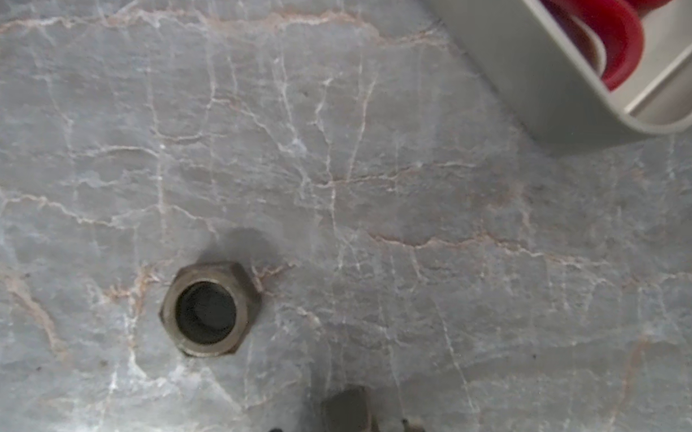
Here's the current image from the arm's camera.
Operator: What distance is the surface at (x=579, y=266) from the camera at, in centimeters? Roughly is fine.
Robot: About 11 cm from the camera.
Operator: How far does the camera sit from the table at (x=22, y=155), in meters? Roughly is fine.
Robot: I'd say 0.10 m.
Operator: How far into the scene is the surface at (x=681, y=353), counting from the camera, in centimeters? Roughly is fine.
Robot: The camera is 11 cm from the surface at (x=681, y=353).
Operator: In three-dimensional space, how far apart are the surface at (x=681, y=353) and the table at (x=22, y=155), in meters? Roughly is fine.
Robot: approx 0.19 m
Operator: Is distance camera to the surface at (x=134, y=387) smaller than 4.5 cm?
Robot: No
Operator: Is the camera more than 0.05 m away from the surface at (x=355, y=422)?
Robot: Yes
